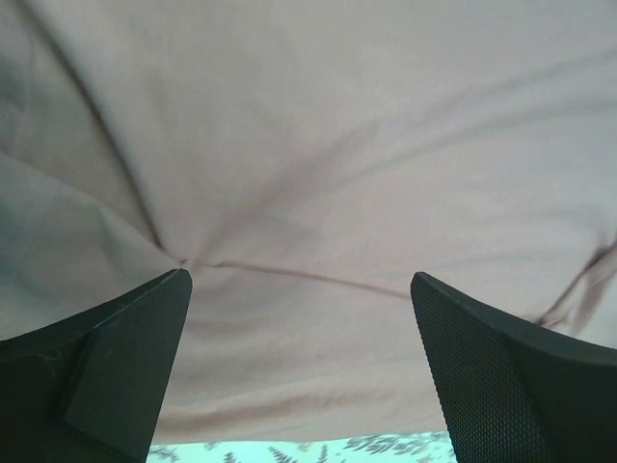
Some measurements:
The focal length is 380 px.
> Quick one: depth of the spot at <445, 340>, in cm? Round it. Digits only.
12
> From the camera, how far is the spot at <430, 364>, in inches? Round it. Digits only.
5
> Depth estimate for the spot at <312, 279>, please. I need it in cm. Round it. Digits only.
22
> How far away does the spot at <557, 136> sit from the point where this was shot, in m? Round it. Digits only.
0.25
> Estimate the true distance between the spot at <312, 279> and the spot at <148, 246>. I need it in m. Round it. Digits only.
0.09
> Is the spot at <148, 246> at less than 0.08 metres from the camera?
No
